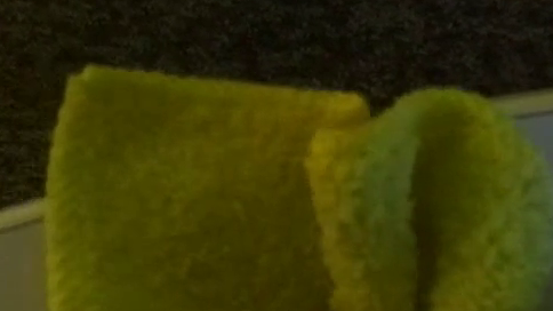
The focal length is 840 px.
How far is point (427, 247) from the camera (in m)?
0.132
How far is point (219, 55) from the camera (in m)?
0.928
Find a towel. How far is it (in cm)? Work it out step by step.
Location: (262, 209)
Edges: (47, 271), (536, 303)
Apparent span = √((536 − 47)² + (303 − 271)²) = 490 px
True span ≈ 8.2 cm
Depth = focal length × true span ÷ apparent span = 840 × 8.2 ÷ 490 = 14.1 cm
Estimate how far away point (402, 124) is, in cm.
13.1
